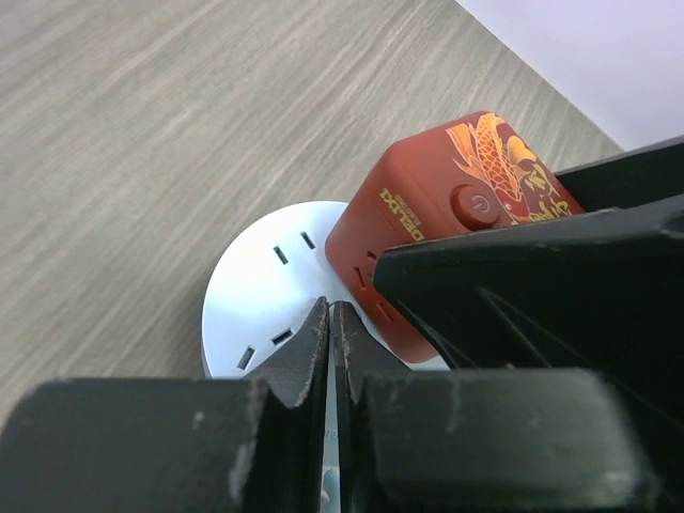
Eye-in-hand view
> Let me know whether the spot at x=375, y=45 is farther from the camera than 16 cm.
Yes.
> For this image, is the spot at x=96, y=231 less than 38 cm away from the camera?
Yes.
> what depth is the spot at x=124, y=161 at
Roughly 19.0 cm.
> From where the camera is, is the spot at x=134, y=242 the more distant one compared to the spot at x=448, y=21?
No.
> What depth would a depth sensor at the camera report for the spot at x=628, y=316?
Roughly 6.7 cm.
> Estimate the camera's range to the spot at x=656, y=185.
Roughly 11.8 cm.
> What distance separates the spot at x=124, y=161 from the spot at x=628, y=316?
Roughly 19.8 cm.
